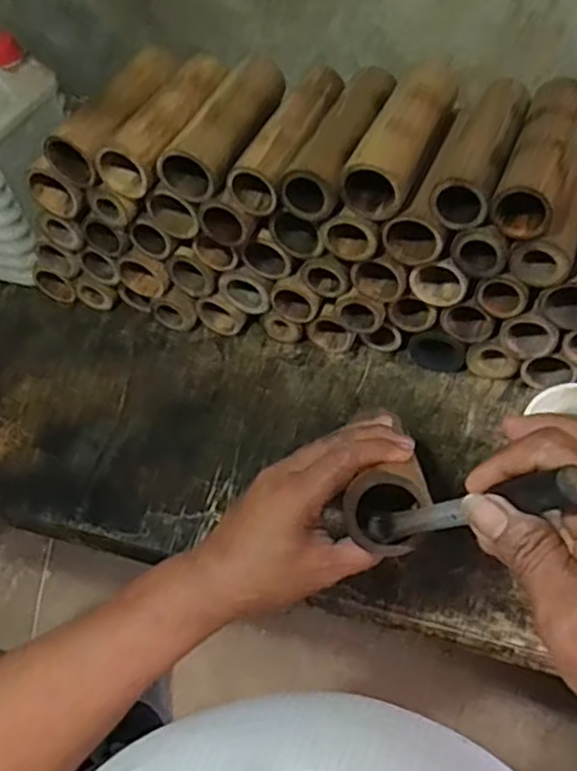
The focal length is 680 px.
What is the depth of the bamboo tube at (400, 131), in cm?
60.5
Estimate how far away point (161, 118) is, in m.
0.642
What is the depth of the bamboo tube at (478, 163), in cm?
60.3
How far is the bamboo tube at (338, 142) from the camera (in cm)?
62.3
